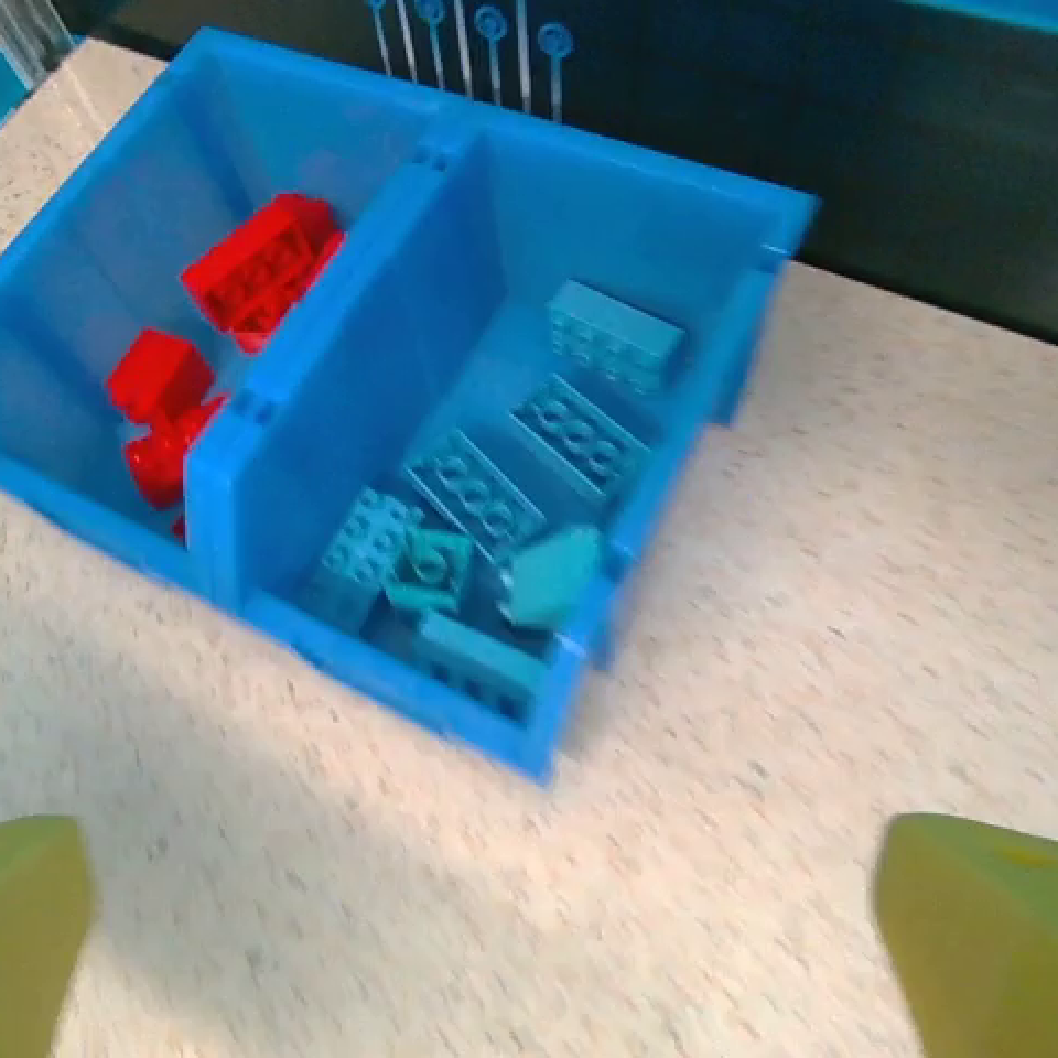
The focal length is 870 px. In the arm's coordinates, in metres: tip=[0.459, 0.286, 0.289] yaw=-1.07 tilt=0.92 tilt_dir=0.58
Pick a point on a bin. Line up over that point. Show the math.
Bin: at (642, 221)
Going straight down, the gripper lands at: (555, 928)
Error right in the picture ≈ 0.055 m
Error up in the picture ≈ 0.275 m
Picture right, in the arm's axes = (cos(yaw), sin(yaw)) = (cos(-1.07), sin(-1.07)) = (0.480, -0.877)
Picture up, in the arm's axes = (-sin(yaw), cos(yaw)) = (0.877, 0.480)
Move = error right × picture right + error up × picture up = 0.055 × (0.480, -0.877) + 0.275 × (0.877, 0.480) = (0.268, 0.084) m
New position = tip + move = (0.459, 0.286) + (0.268, 0.084) = (0.727, 0.370) m
Length of the move = √(0.268² + 0.084²) = 0.281 m
Lined up before moving (within 0.02 m)? 0.281 ≥ 0.02, so no
